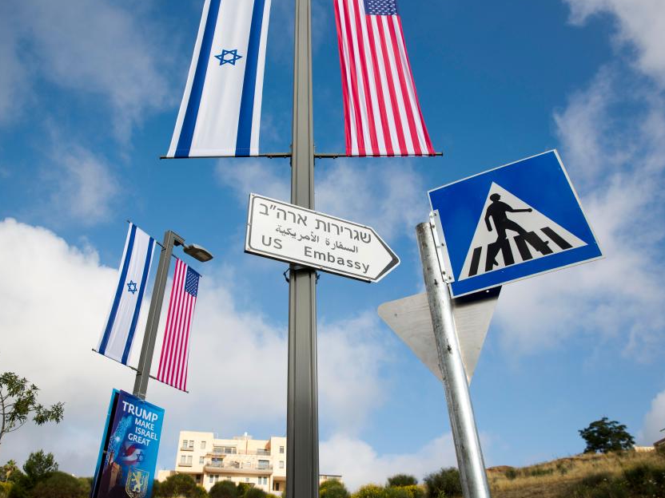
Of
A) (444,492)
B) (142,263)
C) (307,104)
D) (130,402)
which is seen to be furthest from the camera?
(444,492)

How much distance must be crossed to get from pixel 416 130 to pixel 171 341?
6.04 m

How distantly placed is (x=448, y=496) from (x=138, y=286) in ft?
69.3

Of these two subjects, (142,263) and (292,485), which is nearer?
(292,485)

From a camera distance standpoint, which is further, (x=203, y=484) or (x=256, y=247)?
(x=203, y=484)

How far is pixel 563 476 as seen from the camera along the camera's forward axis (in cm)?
2482

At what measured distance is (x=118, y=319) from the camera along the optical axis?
28.3 ft

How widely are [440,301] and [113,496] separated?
5415mm

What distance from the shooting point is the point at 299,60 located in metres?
5.07

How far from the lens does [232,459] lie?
219ft

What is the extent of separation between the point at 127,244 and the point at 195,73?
4.62 meters

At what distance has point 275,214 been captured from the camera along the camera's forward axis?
12.0 ft

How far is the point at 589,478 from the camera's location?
69.4 ft

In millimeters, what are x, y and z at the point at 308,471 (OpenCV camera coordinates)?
(-148, 1340, 2985)

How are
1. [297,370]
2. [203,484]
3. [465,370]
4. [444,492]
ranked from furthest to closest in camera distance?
[203,484] → [444,492] → [297,370] → [465,370]

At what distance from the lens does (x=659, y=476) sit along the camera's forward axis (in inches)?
724

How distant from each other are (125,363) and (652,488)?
18.1 m

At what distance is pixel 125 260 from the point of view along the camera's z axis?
9.10 m

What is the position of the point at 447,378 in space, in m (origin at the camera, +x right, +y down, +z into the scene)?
(0.44, 0.50, 1.93)

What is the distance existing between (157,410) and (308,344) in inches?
166

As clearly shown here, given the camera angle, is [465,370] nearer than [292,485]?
Yes

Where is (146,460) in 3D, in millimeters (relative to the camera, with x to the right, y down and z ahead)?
(-2421, 2763, 6380)

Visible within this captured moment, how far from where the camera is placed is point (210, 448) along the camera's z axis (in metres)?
71.6
